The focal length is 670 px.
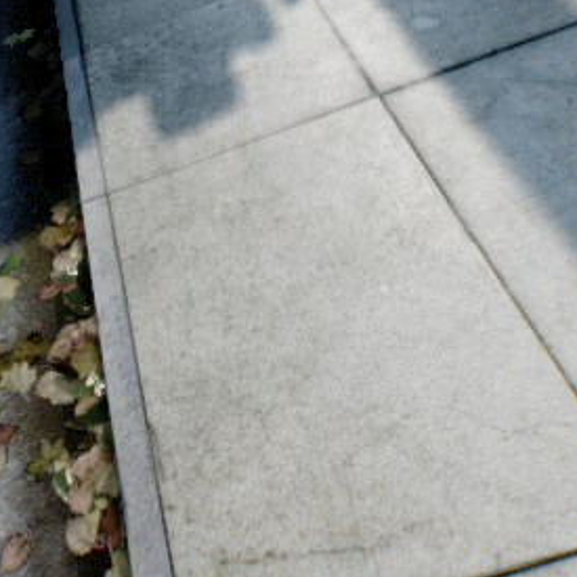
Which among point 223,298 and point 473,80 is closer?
point 223,298

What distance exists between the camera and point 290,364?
98.7 inches

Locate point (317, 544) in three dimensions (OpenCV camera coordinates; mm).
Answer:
(61, 741, 2208)

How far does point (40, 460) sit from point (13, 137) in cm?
199

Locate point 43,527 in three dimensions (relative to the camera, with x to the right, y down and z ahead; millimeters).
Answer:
(-924, 875, 2540)

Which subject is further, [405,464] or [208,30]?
[208,30]

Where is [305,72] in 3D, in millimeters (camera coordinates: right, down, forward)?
(77, -1074, 3263)

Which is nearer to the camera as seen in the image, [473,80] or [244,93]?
[473,80]

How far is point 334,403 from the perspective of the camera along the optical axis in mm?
2412

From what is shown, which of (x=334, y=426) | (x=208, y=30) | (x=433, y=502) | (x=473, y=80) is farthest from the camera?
(x=208, y=30)

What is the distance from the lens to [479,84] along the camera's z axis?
9.95ft

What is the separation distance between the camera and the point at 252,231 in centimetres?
282

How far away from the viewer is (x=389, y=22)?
11.0ft

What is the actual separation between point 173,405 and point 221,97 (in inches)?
62.6

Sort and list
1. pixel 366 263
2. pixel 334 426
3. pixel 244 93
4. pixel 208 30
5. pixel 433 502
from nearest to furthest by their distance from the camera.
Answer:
pixel 433 502
pixel 334 426
pixel 366 263
pixel 244 93
pixel 208 30

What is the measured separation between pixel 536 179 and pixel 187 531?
70.7 inches

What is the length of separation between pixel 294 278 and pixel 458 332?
0.61m

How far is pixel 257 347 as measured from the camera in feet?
8.39

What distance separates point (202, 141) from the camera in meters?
3.14

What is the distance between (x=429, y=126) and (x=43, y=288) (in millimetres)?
1891

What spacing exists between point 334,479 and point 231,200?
1.22 metres

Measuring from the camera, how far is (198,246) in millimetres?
2830

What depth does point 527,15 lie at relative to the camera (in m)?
3.20
